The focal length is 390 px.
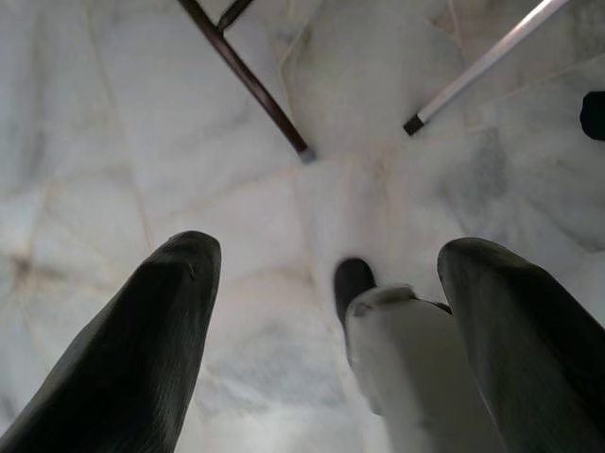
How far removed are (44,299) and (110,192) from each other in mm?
210

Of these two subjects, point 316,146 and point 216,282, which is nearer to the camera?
point 216,282

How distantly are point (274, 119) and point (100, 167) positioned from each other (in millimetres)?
308

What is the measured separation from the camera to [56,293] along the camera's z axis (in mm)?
640

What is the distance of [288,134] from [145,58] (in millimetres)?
279

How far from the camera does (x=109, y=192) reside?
637 millimetres

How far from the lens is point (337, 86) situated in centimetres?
64.3

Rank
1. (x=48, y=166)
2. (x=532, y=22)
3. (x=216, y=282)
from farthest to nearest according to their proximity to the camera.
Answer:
1. (x=48, y=166)
2. (x=532, y=22)
3. (x=216, y=282)

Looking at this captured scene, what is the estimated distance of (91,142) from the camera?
63.5cm

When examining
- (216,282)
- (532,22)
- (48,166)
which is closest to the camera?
(216,282)

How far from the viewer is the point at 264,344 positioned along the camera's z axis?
0.642 meters

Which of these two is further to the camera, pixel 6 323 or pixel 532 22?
pixel 6 323

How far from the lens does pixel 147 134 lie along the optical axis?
2.088ft

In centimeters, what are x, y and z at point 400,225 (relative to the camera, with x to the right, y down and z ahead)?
(15.8, 0.0, 64.7)

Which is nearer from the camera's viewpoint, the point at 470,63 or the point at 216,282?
the point at 216,282

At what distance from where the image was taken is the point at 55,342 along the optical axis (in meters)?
0.642

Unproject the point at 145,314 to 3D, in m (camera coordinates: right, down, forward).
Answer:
(-0.026, 0.015, 0.063)

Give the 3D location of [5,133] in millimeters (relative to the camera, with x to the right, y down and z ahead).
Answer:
(-496, -151, 632)

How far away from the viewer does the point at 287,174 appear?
640mm

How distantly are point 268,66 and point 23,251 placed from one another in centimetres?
51.3

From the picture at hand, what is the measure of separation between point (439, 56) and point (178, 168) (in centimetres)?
47.5

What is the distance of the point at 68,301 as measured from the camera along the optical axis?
641mm

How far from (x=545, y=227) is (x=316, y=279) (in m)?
0.403
